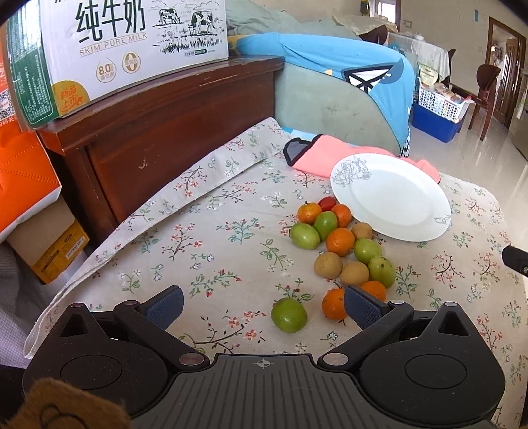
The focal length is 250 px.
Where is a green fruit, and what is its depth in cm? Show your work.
Pixel: (288, 313)
Opposite edges: (277, 327), (300, 303)
Span in pixels = √((300 − 277)² + (327 − 303)²) = 33 px
True span ≈ 2.9 cm
Depth = focal length × true span / span in pixels = 250 × 2.9 / 33 = 22.0 cm
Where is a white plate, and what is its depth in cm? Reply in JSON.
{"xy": [387, 192], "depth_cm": 35.3}
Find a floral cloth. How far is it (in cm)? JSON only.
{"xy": [211, 234], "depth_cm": 30.5}
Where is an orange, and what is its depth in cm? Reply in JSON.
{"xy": [340, 240], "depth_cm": 26.0}
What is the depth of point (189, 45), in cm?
31.2
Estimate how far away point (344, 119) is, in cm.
49.7
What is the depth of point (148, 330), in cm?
7.3
